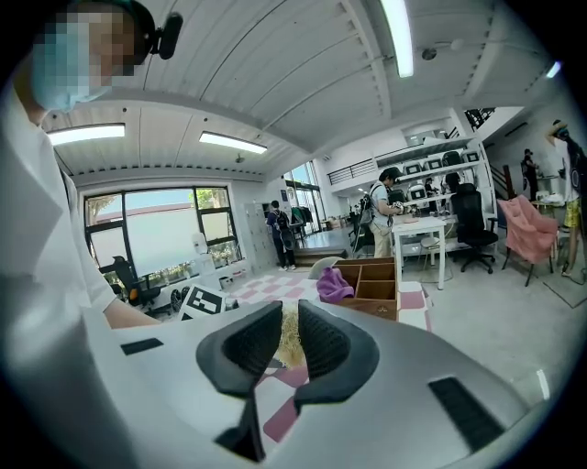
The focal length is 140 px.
How far is the spot at (182, 245) from the spot at (379, 267)?
A. 12.0 ft B. 23.1 ft
A
Please report the distance between the lens and the spot at (406, 241).
A. 7.9 ft B. 17.4 ft C. 11.7 ft D. 25.9 ft
A
in the picture how much farther away the spot at (182, 245) is than the spot at (379, 267)
A. 2.2 ft B. 1.1 ft C. 4.1 ft D. 7.8 ft
D
Which one is less deep in the scene, the spot at (235, 282) or the spot at (348, 180)?
A. the spot at (235, 282) B. the spot at (348, 180)
A
Camera-to-spot at (272, 347) range?
A. 0.5 ft B. 0.3 ft
B
What's the range from the camera to the spot at (302, 119)?
A. 4.3 ft B. 6.9 ft C. 2.7 ft
B
